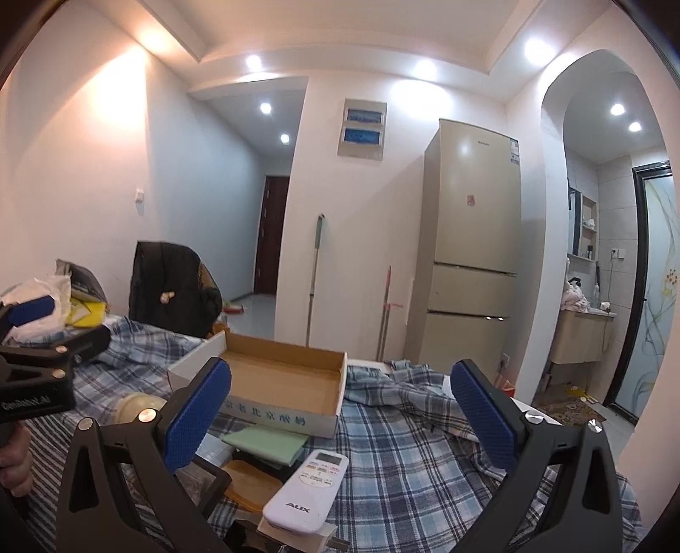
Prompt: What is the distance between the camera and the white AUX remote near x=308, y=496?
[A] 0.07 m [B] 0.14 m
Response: B

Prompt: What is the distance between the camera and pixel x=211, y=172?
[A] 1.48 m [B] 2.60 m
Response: B

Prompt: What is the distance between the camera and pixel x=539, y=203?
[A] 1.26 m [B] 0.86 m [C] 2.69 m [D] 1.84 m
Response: A

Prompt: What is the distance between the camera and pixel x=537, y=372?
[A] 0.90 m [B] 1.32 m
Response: B

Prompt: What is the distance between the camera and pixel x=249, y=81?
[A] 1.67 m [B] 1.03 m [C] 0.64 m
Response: A

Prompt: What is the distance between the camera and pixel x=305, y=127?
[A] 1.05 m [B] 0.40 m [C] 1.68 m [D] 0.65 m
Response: C

